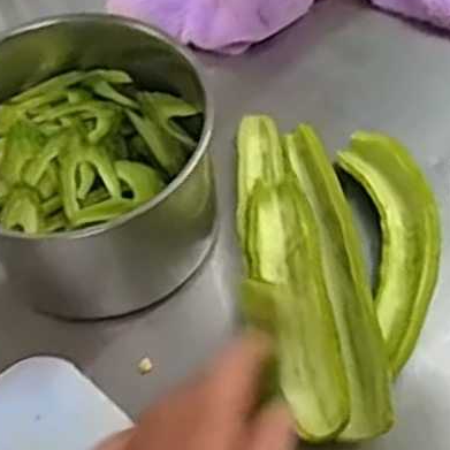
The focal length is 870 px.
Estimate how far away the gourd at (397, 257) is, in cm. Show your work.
Edge pixels: (354, 134), (411, 354)
Real span ≈ 16.9 cm
Span in pixels = √((411 − 354)² + (354 − 134)²) = 227 px
Distance from the camera = focal length × real span ÷ span in pixels = 870 × 16.9 ÷ 227 = 64.8 cm
